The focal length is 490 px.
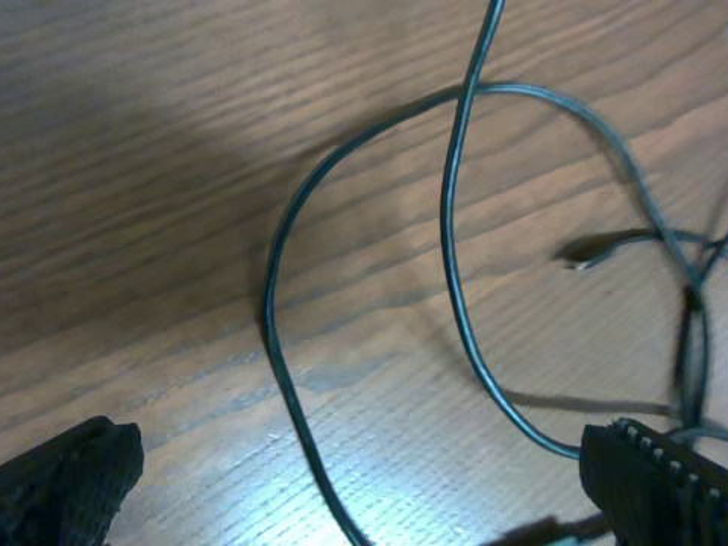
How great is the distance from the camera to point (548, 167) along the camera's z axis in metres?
0.232

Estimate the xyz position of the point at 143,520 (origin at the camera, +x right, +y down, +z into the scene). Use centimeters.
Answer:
(-7.4, 8.3, 16.3)

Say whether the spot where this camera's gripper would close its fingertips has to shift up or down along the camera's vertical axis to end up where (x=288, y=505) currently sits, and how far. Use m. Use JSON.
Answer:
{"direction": "down", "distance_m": 0.050}

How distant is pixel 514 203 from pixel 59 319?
0.612 ft

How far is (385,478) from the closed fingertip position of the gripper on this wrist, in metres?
0.105

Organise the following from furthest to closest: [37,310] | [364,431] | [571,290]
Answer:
1. [571,290]
2. [364,431]
3. [37,310]

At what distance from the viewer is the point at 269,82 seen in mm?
198

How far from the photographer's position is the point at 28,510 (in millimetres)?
65

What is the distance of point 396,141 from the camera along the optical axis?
0.692ft

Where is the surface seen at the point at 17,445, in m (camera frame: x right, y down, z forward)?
(-0.111, 0.055, 0.156)

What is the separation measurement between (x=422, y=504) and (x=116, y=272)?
0.471 ft

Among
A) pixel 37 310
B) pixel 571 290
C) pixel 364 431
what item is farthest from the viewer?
pixel 571 290

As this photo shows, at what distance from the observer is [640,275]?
0.785 ft

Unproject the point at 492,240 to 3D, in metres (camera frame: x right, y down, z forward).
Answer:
(0.057, -0.014, 0.218)

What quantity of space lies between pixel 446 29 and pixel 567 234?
0.110 meters

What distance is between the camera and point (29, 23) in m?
0.175

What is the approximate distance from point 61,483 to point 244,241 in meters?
0.122

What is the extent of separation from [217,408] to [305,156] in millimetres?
102

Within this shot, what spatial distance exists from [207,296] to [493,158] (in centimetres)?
13.8

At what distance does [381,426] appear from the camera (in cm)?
19.1

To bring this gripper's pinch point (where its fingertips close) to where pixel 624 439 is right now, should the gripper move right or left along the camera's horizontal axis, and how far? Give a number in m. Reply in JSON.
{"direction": "right", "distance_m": 0.045}

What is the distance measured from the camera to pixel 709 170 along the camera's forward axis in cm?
26.3

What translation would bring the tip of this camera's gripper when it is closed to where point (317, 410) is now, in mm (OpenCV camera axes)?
(-17, 18, 90)

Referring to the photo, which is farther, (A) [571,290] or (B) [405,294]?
(A) [571,290]

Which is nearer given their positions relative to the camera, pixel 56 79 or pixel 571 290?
pixel 56 79

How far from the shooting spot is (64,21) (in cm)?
17.8

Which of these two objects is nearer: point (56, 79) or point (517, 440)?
point (56, 79)
